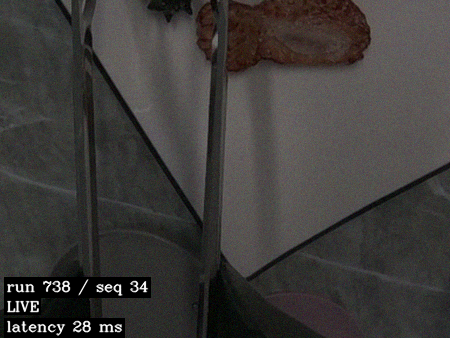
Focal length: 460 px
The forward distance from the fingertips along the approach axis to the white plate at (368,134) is ninety-nine millimetres.
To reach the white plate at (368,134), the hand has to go right.
